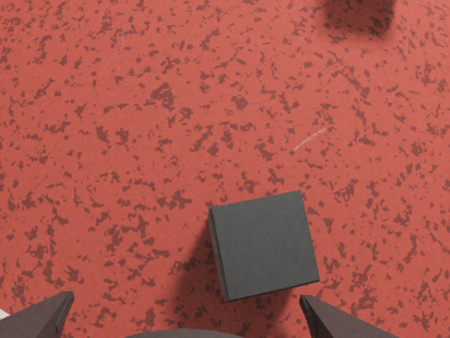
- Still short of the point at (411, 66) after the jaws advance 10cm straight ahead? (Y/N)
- N
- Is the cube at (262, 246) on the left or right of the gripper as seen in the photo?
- Right, that's it.
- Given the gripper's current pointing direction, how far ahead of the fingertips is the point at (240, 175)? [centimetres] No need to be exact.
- 4cm forward.
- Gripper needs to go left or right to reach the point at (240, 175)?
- Pretty sure it's right.
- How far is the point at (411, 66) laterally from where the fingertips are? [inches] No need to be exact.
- 5in right to line up with the point at (411, 66).
